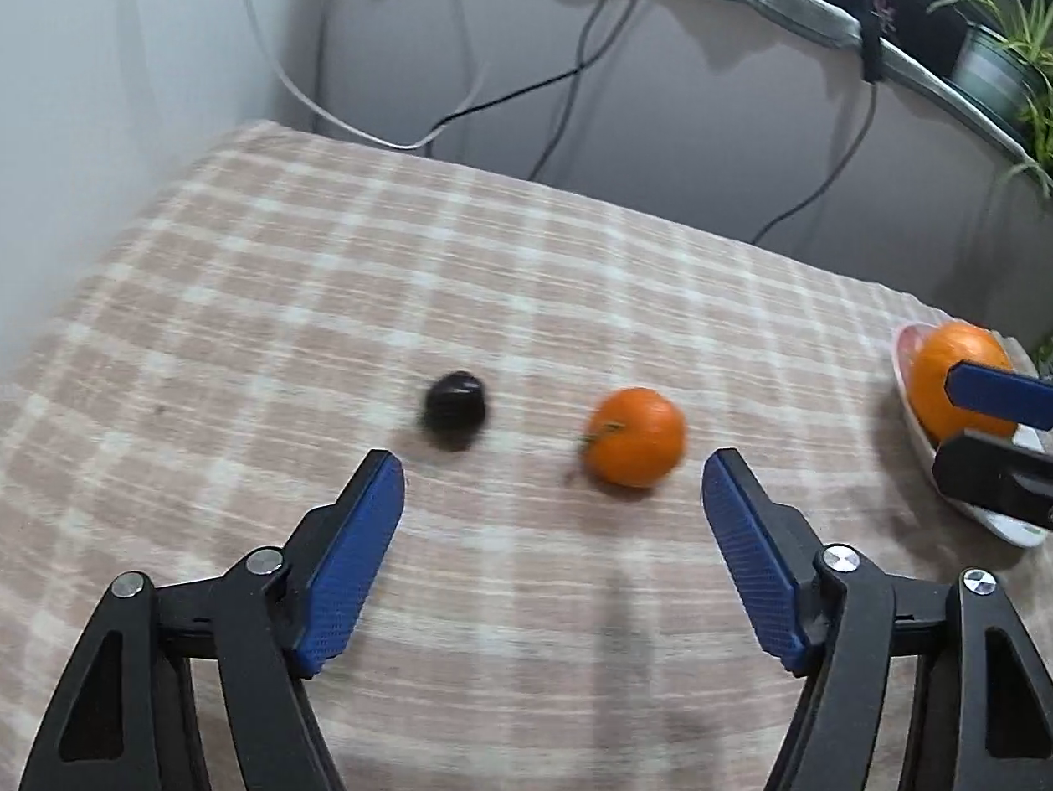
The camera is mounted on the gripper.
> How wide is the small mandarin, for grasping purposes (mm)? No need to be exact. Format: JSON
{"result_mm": 38}
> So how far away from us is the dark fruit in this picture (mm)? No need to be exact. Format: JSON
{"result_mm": 176}
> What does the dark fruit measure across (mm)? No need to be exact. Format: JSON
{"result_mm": 23}
